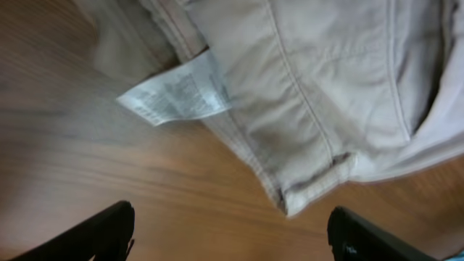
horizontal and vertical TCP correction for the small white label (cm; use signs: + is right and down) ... [-3.4, -2.3]
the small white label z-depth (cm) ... 16.2
